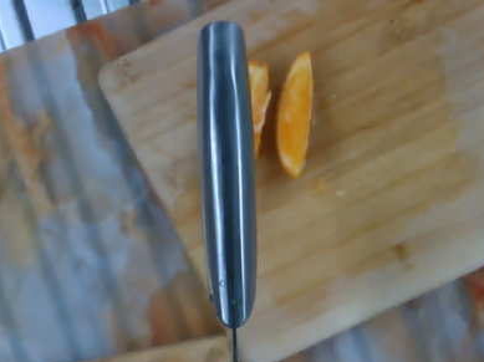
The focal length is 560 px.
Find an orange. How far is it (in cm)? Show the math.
Location: (295, 105)
Endpoints: (290, 175), (299, 55)
Apparent size = sqrt((299 - 290)**2 + (175 - 55)**2) = 120 px
Actual size ~ 7.8 cm
Depth = focal length * actual size / apparent size = 560 * 7.8 / 120 = 36.4 cm
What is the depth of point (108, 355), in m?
0.413
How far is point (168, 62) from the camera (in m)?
0.382
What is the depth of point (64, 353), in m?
0.415
